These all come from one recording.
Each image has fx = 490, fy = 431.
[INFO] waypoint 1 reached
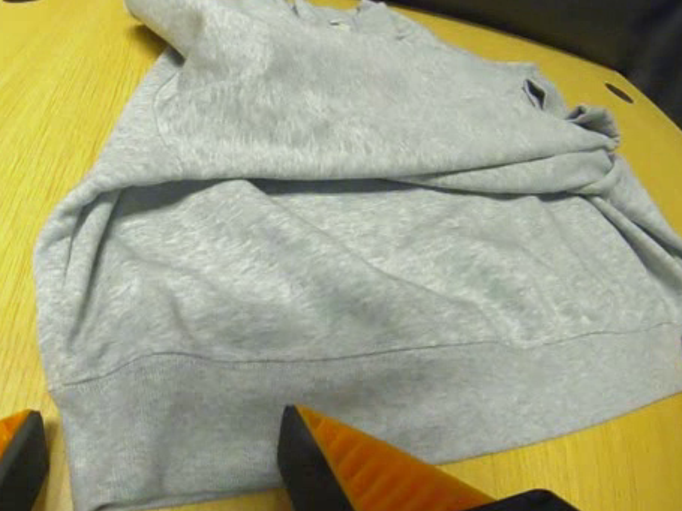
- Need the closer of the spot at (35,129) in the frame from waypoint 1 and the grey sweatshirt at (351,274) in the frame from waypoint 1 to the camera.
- the grey sweatshirt at (351,274) in the frame from waypoint 1
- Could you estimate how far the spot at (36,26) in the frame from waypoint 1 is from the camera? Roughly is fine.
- around 31 cm
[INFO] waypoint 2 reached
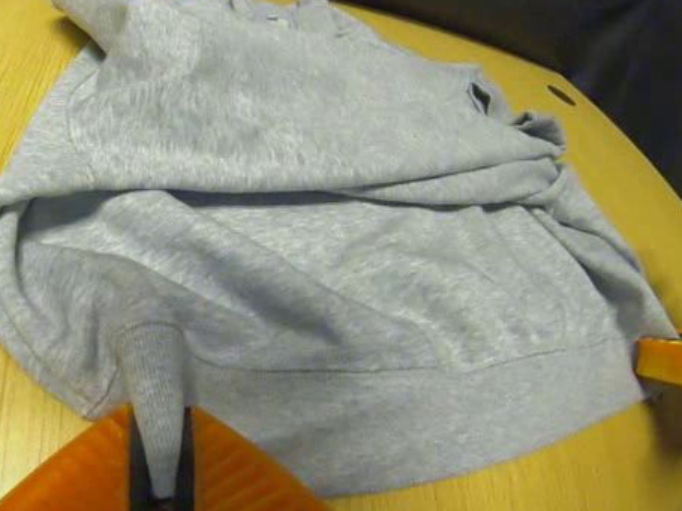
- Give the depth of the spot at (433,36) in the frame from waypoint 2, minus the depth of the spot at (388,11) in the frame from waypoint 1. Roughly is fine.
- 15 cm
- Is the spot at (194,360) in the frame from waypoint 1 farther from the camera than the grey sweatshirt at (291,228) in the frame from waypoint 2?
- no
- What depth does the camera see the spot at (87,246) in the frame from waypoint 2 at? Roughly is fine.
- around 16 cm
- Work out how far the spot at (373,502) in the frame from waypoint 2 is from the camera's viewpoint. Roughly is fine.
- around 15 cm
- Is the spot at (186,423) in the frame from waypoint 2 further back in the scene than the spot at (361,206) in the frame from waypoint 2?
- no
